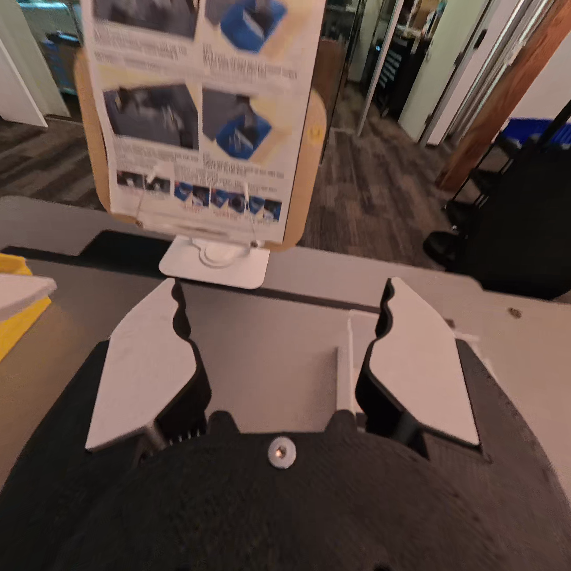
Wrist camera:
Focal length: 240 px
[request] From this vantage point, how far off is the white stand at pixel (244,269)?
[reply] The camera is separated from the white stand at pixel (244,269) by 54.0 centimeters.
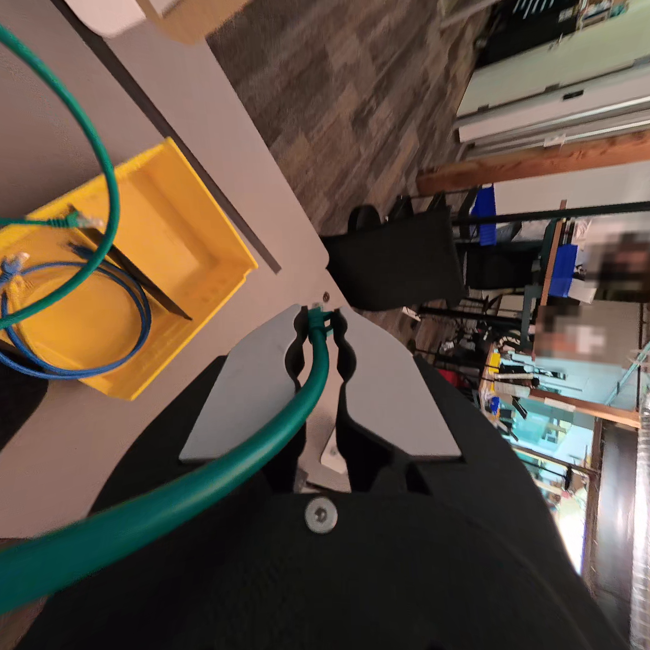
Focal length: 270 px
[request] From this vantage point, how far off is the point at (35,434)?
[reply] The camera is separated from the point at (35,434) by 37.1 centimeters.
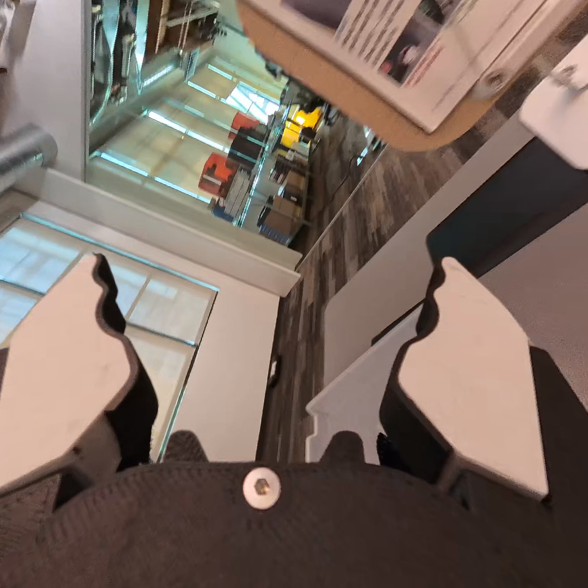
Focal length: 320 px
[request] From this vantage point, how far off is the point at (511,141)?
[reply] The camera is separated from the point at (511,141) by 37.8 centimeters.
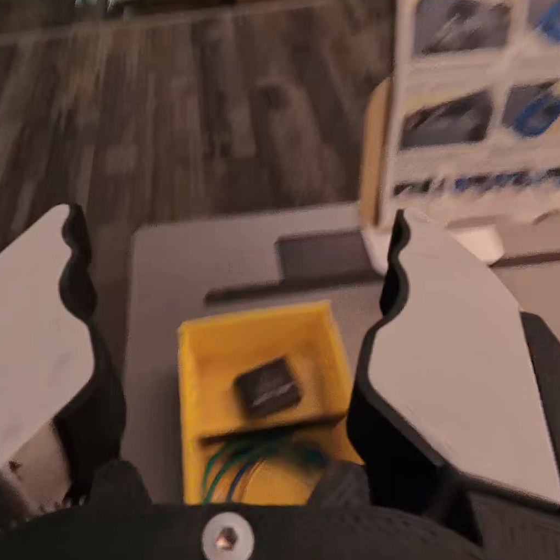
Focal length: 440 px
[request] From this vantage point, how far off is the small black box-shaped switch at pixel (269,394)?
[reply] The camera is separated from the small black box-shaped switch at pixel (269,394) by 64.8 centimeters.
